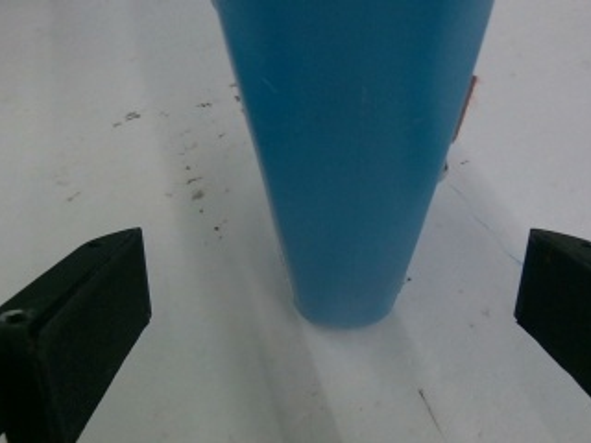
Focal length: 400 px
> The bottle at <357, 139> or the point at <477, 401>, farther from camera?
The more distant is the point at <477, 401>.
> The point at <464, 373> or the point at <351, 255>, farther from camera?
The more distant is the point at <464, 373>.
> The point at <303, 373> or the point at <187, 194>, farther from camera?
The more distant is the point at <187, 194>.
